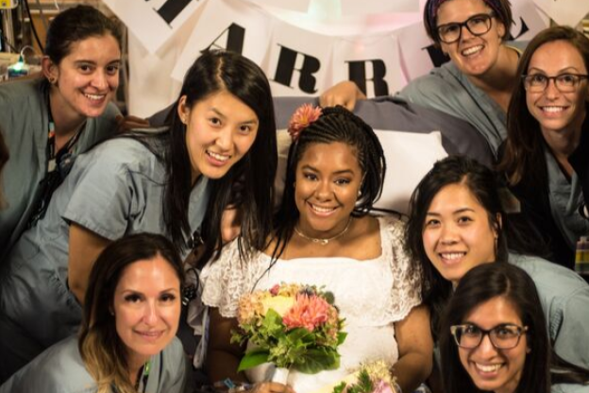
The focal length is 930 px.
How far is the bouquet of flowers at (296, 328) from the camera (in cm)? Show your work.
Edge pixels: (231, 332), (346, 332)
True size: about 31.0 cm
Size in the image = 346 - 231 = 115 px
Distance = focal length * true size / size in the image = 930 * 31.0 / 115 = 250.7 cm
